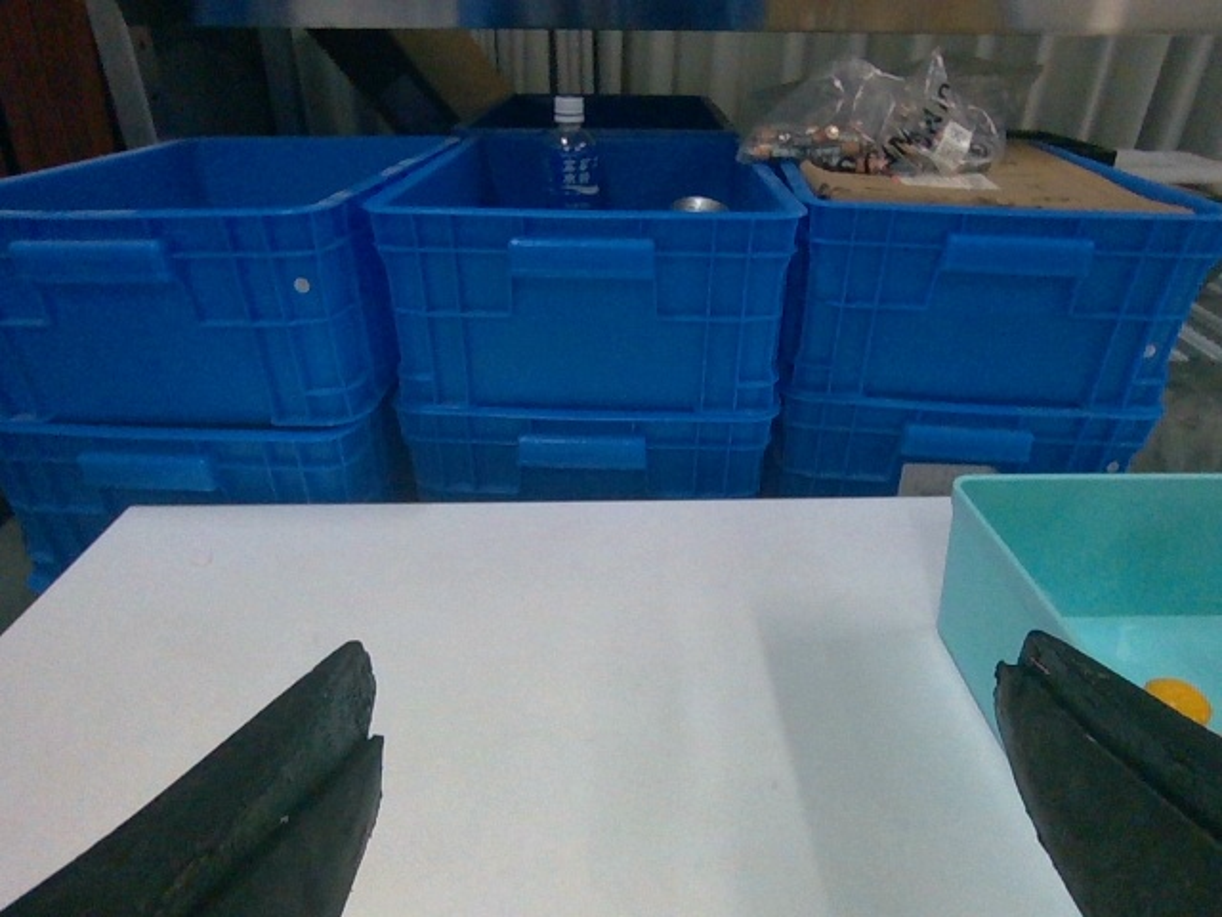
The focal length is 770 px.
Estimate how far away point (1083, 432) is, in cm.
63.9
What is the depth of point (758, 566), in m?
0.525
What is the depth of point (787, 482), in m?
0.690
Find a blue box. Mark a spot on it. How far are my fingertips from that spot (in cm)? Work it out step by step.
Where the fingertips would meet: pixel (695, 652), depth ≈ 10.0 cm
Blue box: pixel (638, 304), depth ≈ 56.7 cm
Forward = object depth − fingertip depth = 56.7 − 10.0 = 46.7 cm
Right of the fingertips ≈ -0.1 cm
Down from the fingertips ≈ -15.0 cm
Distance = √(forward² + right² + down²) = √(46.7² + (-0.1)² + (-15.0)²) = 49.0 cm
